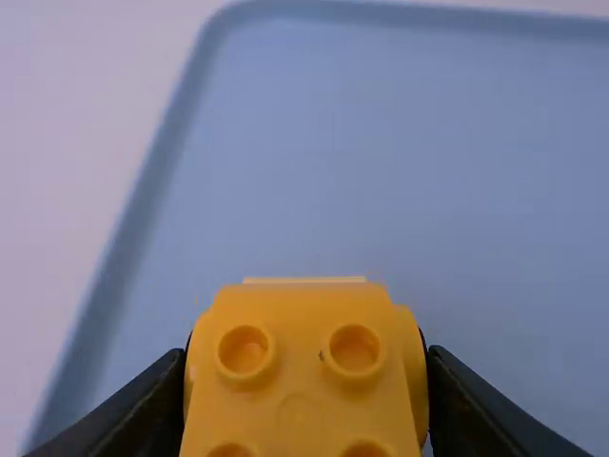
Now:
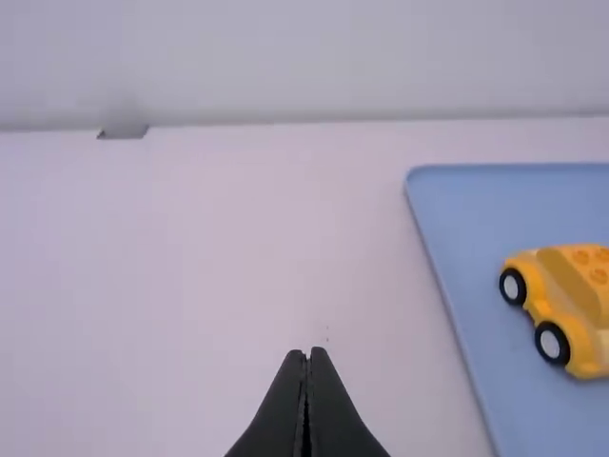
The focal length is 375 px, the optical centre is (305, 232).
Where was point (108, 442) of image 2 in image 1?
out of view
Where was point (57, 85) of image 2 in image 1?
out of view
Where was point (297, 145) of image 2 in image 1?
out of view
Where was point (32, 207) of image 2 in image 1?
out of view
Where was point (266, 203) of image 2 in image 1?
out of view
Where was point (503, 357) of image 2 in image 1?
out of view
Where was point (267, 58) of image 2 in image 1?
out of view
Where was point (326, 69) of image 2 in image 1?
out of view
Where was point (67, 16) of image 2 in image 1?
out of view
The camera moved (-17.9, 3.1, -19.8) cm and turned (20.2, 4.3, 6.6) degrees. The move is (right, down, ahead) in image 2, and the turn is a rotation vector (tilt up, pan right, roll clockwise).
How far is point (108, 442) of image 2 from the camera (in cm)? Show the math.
In image 1: out of view, so can't triangulate
Depth ≈ 22.0 cm
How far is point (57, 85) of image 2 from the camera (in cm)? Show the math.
In image 1: out of view, so can't triangulate
Depth ≈ 50.8 cm
